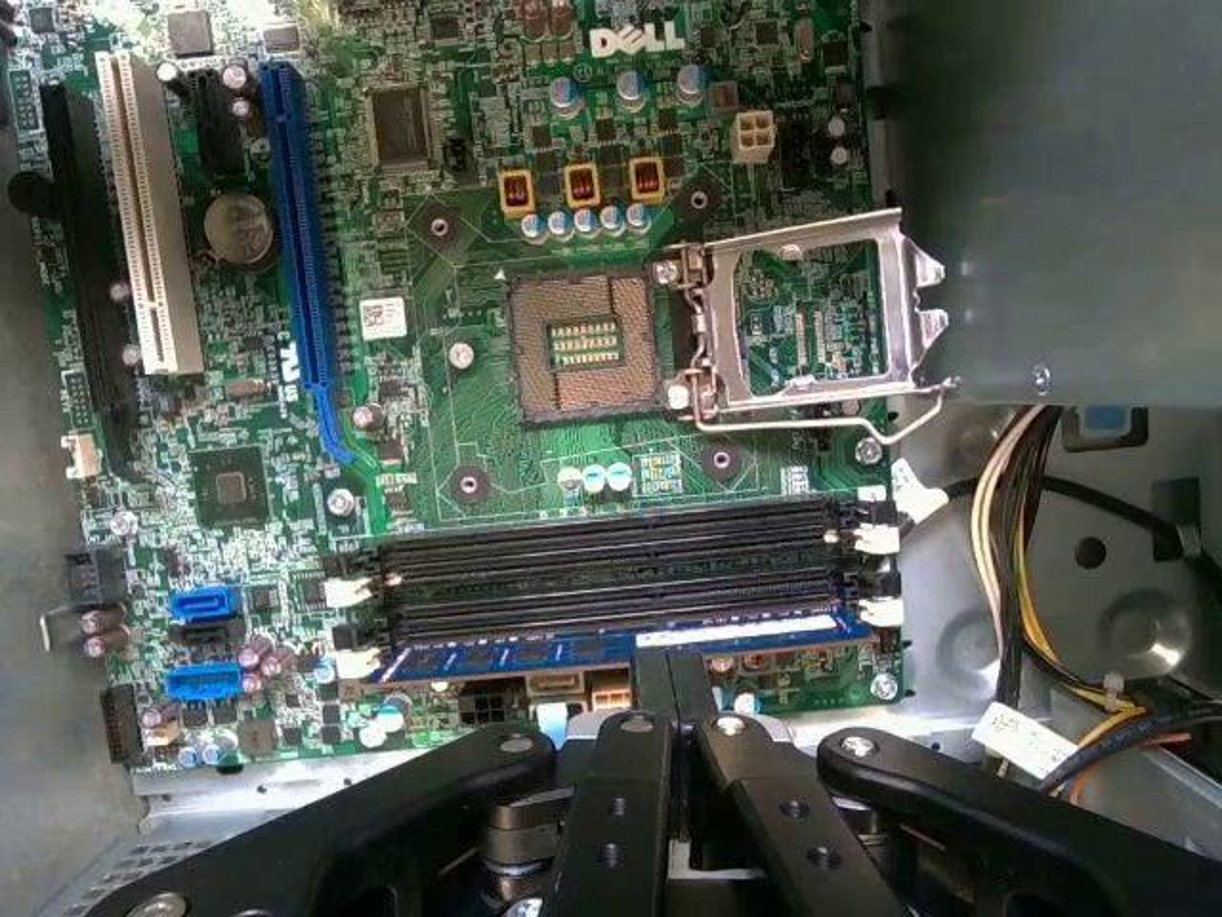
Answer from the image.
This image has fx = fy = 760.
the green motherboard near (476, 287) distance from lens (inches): 8.6
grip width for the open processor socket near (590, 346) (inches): 1.6
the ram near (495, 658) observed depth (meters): 0.208
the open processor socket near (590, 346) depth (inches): 8.7
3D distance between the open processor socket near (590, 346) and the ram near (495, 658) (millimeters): 92
